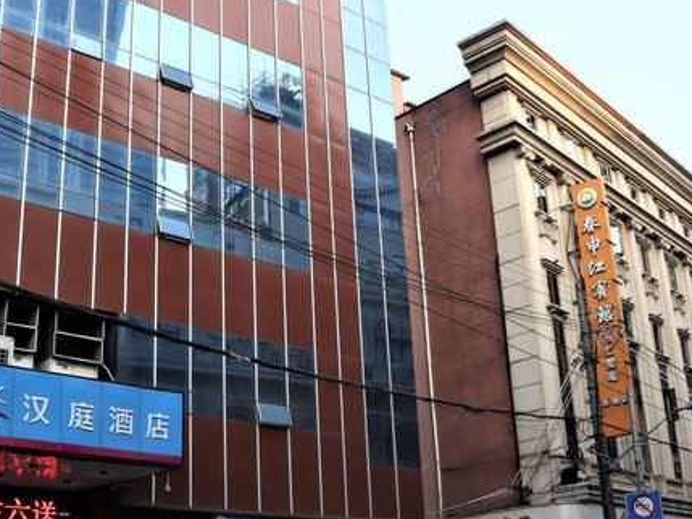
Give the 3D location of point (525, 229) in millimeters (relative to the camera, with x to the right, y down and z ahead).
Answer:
(7269, -1231, 40805)

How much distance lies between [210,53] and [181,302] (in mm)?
8781

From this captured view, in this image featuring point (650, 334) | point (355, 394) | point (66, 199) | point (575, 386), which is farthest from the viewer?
point (650, 334)

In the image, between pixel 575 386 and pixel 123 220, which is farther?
pixel 575 386

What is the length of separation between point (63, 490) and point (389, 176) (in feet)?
54.5

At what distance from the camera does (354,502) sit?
3143 centimetres

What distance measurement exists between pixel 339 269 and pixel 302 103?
6.10 meters

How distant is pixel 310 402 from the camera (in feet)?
103

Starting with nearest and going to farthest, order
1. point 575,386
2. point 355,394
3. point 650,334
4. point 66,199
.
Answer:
point 66,199, point 355,394, point 575,386, point 650,334

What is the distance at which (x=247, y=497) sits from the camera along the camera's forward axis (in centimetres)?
2864

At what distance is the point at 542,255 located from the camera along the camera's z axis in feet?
136

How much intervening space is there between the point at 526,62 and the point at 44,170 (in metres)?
23.9

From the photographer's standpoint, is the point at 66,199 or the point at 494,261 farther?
the point at 494,261

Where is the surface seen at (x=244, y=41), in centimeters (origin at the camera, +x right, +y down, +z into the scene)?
(-350, -752, 3377)

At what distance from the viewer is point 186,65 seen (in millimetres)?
31477

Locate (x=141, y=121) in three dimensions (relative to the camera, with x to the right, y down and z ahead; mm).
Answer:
(-6188, -4165, 29608)

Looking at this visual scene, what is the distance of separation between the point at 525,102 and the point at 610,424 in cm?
1457

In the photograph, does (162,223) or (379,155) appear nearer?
(162,223)

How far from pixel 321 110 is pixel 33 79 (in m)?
11.4

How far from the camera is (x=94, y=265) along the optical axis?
2725 cm

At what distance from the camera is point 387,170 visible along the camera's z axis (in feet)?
122

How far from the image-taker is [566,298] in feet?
139

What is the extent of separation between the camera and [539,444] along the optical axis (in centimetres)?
3863
